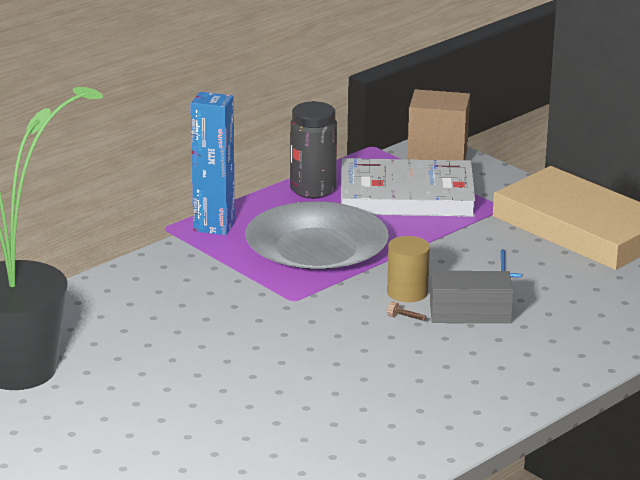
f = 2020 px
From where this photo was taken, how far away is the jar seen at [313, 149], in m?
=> The jar seen at [313, 149] sits about 2.73 m away.
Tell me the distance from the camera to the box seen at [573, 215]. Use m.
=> I'd say 2.66 m.
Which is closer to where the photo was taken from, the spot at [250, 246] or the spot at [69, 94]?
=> The spot at [250, 246] is nearer.
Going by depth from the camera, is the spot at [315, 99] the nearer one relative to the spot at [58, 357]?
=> no
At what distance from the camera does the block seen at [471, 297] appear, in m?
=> Around 2.47 m.
